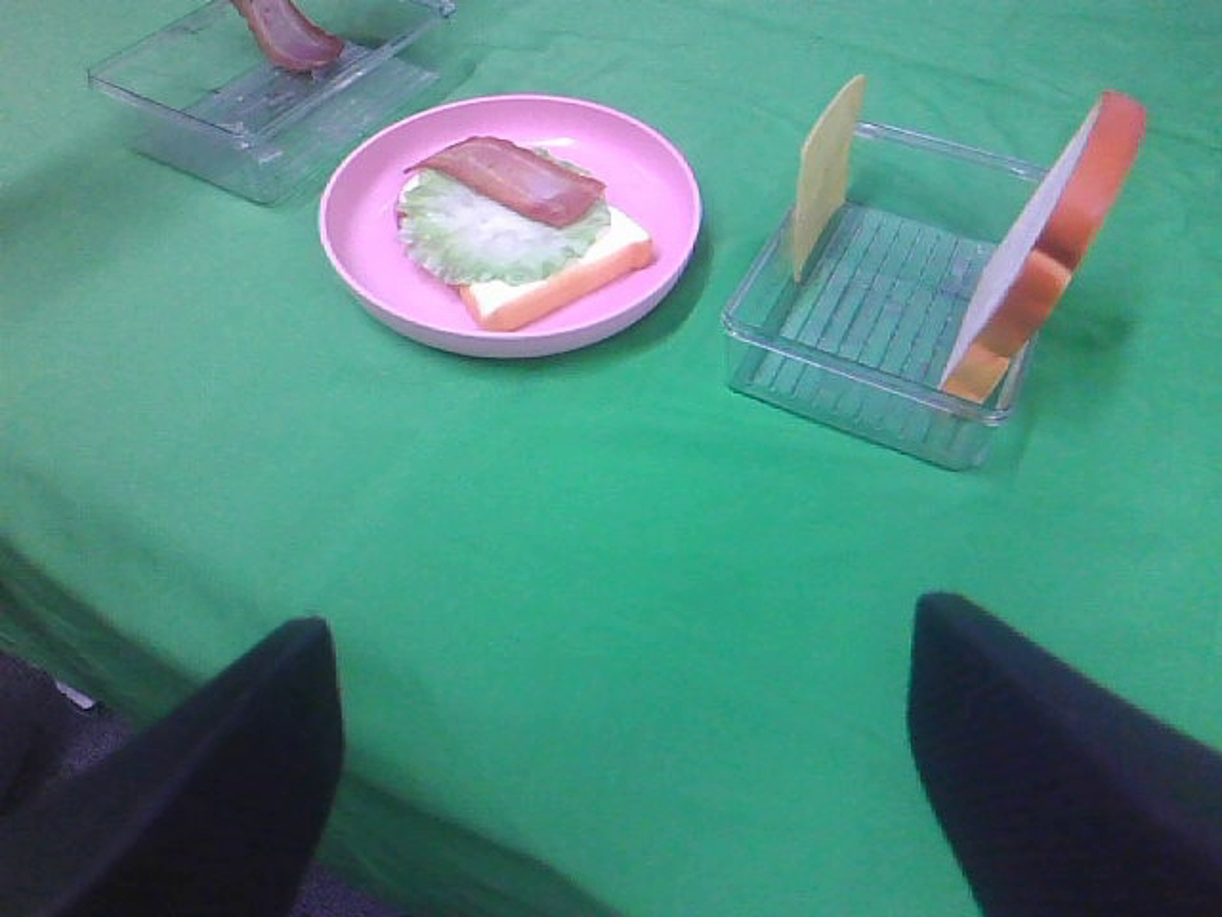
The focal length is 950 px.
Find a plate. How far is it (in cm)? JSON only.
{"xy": [646, 176], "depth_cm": 55.8}
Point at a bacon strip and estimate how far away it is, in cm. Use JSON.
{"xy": [493, 167], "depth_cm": 52.1}
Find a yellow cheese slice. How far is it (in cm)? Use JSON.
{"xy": [825, 151], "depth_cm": 50.5}
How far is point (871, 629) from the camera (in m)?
0.387
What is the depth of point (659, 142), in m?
0.552
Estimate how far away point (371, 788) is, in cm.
36.3
